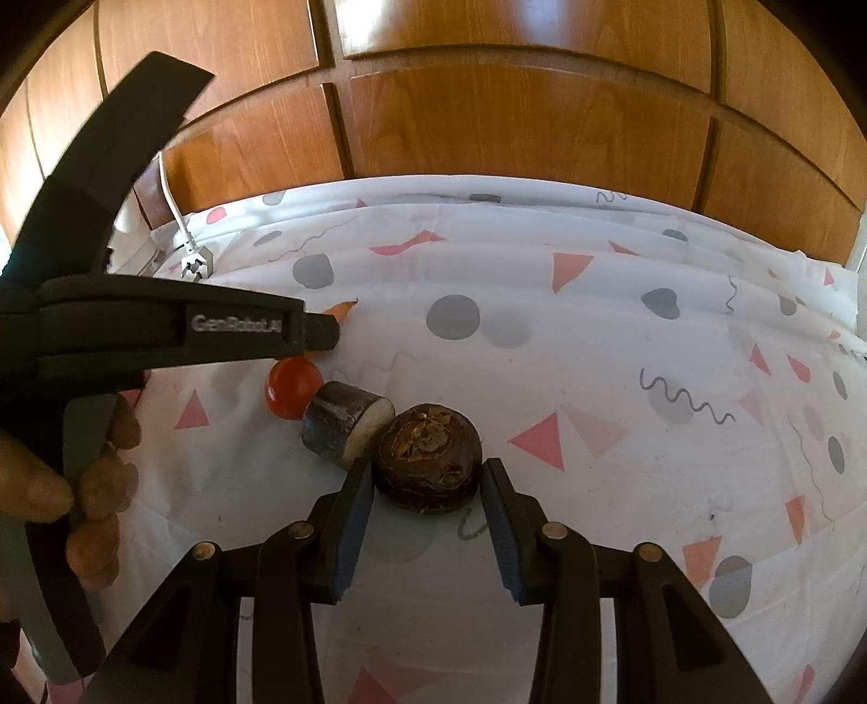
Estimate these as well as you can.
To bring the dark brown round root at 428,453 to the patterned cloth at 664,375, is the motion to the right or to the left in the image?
right
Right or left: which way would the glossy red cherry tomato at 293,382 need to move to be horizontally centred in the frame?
right
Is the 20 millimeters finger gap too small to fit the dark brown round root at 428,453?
yes
